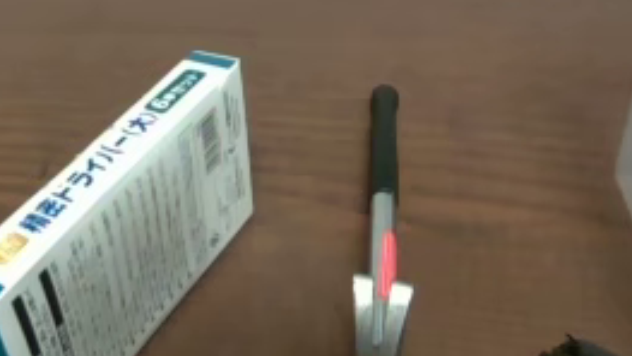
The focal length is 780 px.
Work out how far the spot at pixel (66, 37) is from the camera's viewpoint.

0.429 m

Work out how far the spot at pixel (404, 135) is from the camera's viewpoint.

0.378 m

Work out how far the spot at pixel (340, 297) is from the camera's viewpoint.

0.307 m

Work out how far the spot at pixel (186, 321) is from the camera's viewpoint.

0.293 m

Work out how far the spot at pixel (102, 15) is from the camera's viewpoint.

0.448 m

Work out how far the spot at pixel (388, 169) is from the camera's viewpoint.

0.346 m

